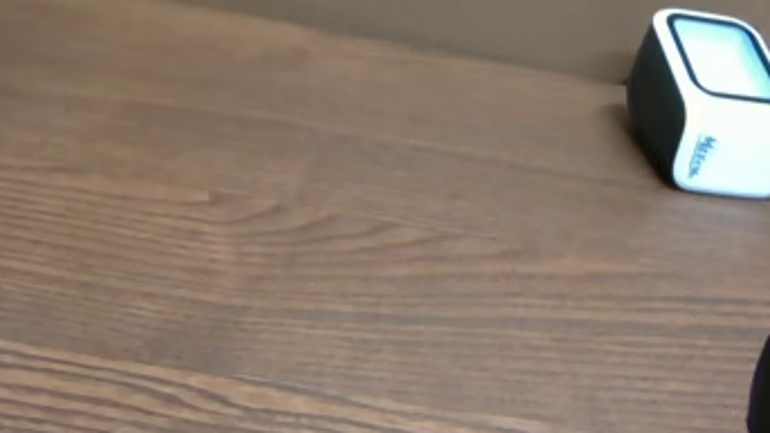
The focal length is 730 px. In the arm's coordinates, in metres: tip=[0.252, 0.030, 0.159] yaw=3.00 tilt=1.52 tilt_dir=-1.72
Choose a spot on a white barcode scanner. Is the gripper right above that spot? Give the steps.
White barcode scanner: pixel (715, 111)
Where the gripper would land: below the picture
Offset right in the picture ≈ 0.260 m
Offset up in the picture ≈ 0.349 m
Picture right, in the arm's axes = (cos(yaw), sin(yaw)) = (cos(3.00), sin(3.00)) = (-0.990, 0.141)
Picture up, in the arm's axes = (-sin(yaw), cos(yaw)) = (-0.141, -0.990)
Move = offset right × picture right + offset up × picture up = 0.260 × (-0.990, 0.141) + 0.349 × (-0.141, -0.990) = (-0.307, -0.309) m
New position = tip + move = (0.252, 0.030) + (-0.307, -0.309) = (-0.055, -0.279) m
Length of the move = √((-0.307)² + (-0.309)²) = 0.436 m
Lined up (within 0.02 m)? 0.436 ≥ 0.02, so no
